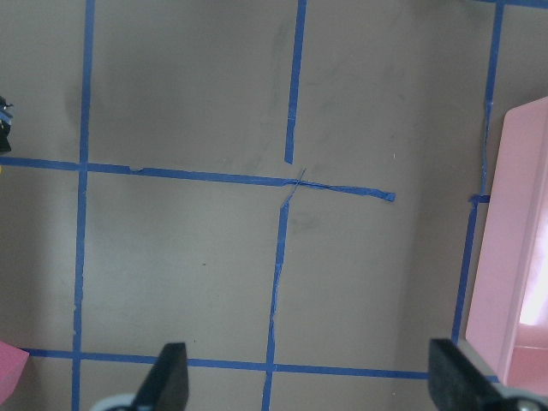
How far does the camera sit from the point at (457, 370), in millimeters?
122 millimeters
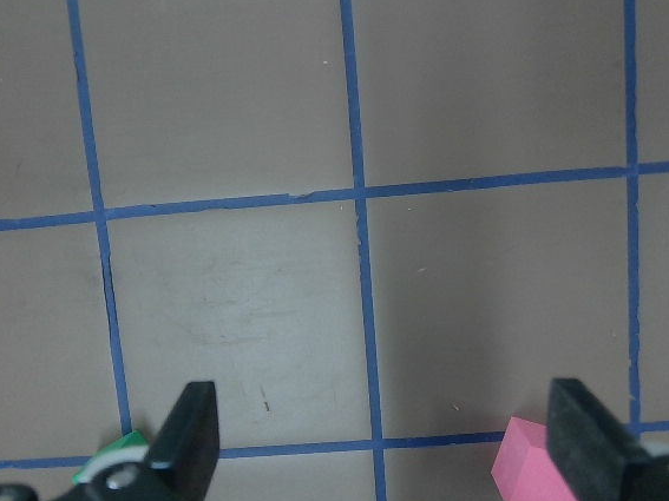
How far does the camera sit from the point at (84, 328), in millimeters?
516 millimeters
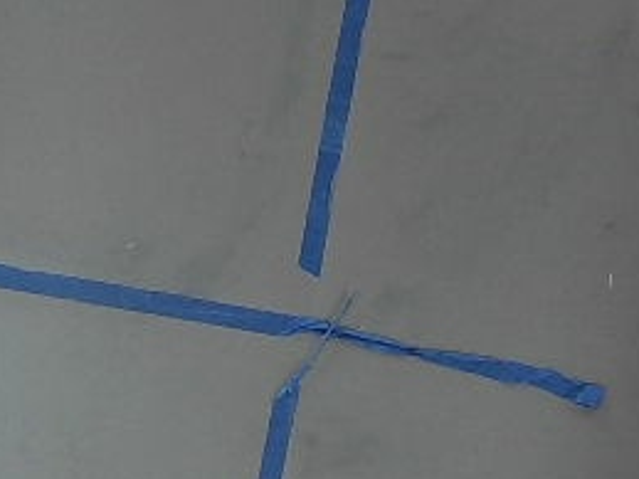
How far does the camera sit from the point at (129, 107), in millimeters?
478 millimeters
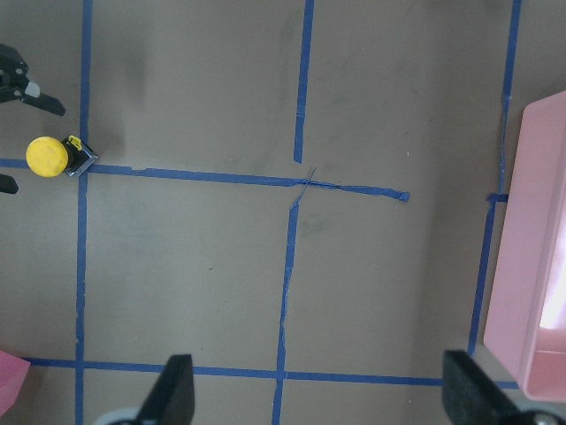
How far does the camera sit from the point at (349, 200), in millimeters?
480 millimeters
